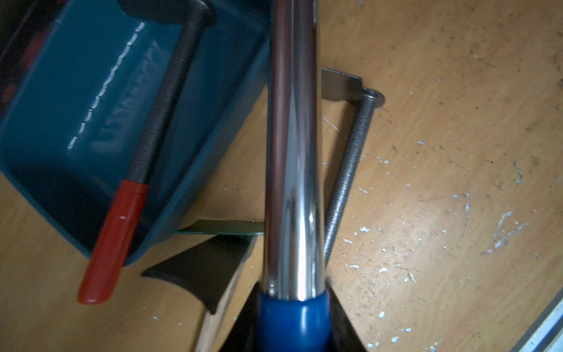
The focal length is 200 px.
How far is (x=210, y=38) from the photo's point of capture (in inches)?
10.98

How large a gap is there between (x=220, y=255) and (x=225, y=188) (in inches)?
3.87

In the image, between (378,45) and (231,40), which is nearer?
(378,45)

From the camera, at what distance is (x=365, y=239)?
0.806 ft

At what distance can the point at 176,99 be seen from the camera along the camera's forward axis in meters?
0.233

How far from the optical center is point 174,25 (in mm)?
285

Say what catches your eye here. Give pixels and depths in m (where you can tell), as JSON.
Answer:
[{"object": "black-shafted hoe", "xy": [152, 122], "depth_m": 0.220}, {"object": "small hoe", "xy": [291, 146]}, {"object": "storage box", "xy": [76, 91], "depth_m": 0.272}, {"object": "black blade", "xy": [207, 267], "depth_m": 0.171}]

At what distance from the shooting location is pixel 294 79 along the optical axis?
0.245ft

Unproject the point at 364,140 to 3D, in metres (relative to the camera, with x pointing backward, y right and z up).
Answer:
(-0.227, 0.090, 0.040)

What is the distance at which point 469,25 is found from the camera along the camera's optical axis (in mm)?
238

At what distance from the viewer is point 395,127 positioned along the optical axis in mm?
245

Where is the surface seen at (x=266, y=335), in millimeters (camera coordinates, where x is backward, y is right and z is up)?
(-61, -6, -46)

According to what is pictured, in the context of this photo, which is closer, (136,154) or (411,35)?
(136,154)

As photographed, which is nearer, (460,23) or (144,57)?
(460,23)

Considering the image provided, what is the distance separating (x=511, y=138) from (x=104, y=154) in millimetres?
537

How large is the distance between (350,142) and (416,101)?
0.331 feet

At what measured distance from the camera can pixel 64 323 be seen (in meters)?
0.298

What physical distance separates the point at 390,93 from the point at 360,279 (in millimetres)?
221
